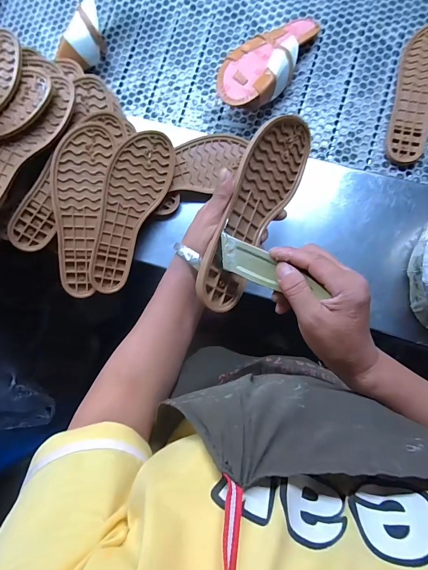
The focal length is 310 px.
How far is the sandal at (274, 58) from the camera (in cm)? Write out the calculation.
Opposite edges: (218, 96), (320, 28)
Real span ~ 19.8 cm
Span in pixels = sqrt((320 - 218)**2 + (96 - 28)**2) = 123 px
Distance = focal length * real span / span in pixels = 310 * 19.8 / 123 = 49.9 cm
